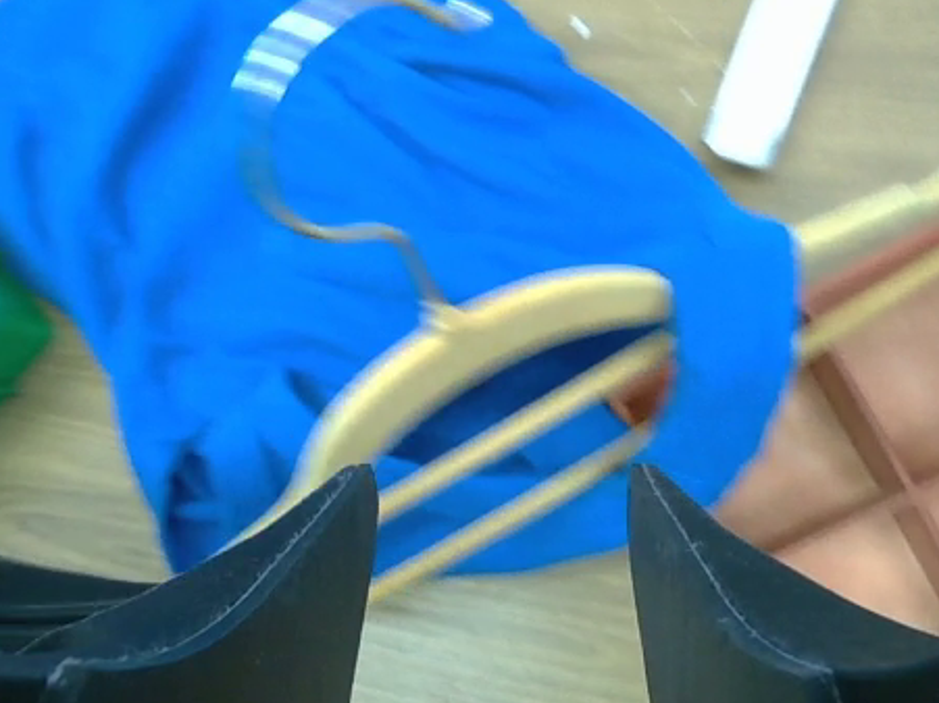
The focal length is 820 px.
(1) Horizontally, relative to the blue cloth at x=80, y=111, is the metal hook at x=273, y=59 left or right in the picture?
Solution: right
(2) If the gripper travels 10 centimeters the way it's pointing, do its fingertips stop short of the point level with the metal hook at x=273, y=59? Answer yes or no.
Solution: yes
